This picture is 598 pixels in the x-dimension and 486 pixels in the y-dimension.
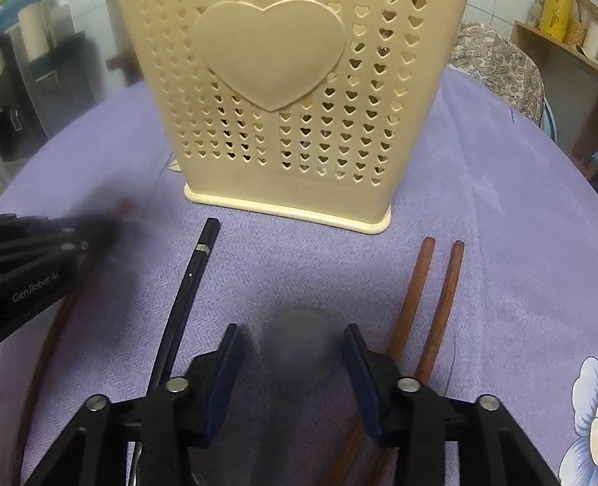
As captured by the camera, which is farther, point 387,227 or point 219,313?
point 387,227

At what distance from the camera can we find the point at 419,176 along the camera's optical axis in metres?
0.192

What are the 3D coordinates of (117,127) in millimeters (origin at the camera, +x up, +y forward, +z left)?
(126, 239, 191)

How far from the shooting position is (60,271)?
0.076 m

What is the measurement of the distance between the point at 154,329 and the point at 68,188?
174 millimetres

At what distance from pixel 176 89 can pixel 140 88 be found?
0.948ft

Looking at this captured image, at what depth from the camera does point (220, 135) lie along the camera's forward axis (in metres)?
0.131

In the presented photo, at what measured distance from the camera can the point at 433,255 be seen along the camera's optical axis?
15.2cm

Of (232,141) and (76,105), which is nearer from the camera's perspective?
(232,141)

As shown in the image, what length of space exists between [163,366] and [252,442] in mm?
53

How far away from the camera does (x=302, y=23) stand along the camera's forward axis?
0.076 metres

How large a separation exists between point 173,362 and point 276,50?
0.139 meters

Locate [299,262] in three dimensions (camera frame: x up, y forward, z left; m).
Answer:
(-0.010, 0.149, 0.000)

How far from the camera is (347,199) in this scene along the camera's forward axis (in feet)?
0.483

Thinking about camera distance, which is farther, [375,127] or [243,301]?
[243,301]

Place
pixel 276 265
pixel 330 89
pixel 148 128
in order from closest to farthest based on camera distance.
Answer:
pixel 330 89
pixel 276 265
pixel 148 128

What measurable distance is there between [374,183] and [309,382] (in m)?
0.098

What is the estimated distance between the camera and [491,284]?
5.56 inches

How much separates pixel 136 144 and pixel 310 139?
0.602 ft

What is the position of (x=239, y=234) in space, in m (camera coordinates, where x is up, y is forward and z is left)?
(0.005, 0.158, 0.034)

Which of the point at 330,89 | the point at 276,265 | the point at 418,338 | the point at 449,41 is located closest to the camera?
the point at 449,41

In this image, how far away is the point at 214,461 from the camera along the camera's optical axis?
0.089 metres

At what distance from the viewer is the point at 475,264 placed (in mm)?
149
